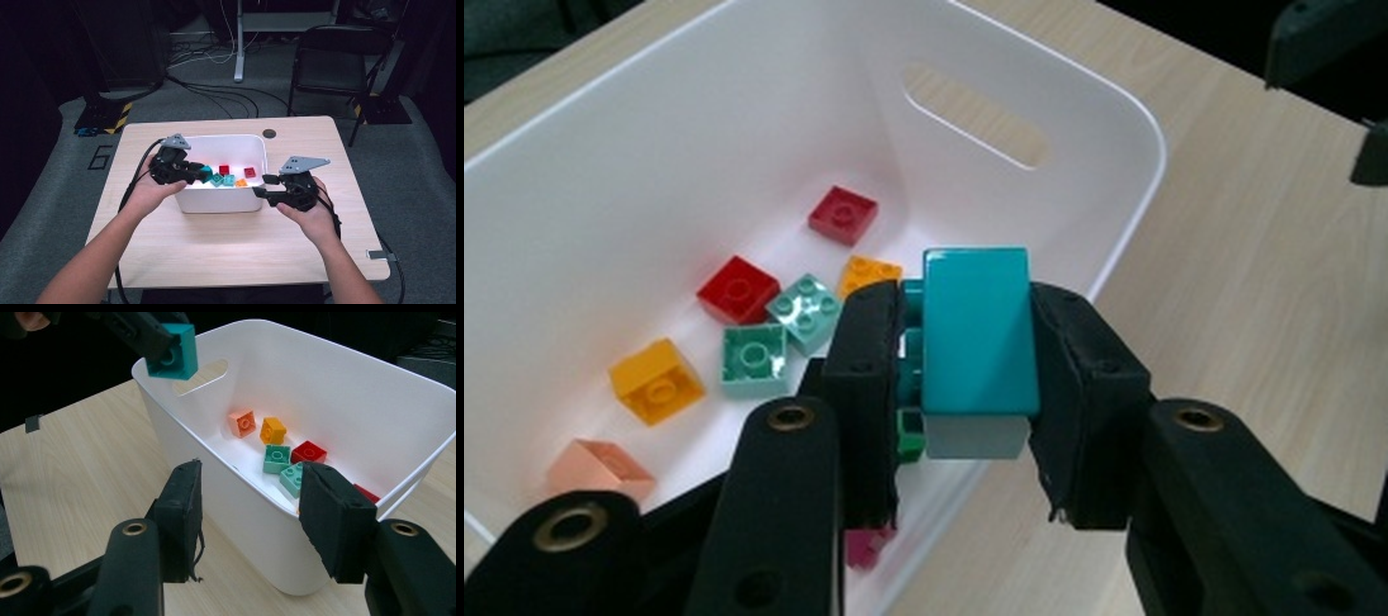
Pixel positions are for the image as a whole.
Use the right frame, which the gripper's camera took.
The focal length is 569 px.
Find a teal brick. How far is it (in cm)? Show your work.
Pixel: (977, 325)
Edge pixels: (979, 249), (979, 458)
Size in pixels = 458 - 249 = 209 px
Real size ≈ 3.6 cm
Depth = focal length * real size / size in pixels = 569 * 3.6 / 209 = 9.8 cm
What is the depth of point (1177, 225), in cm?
38.1
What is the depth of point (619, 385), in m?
0.262
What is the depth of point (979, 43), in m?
0.241
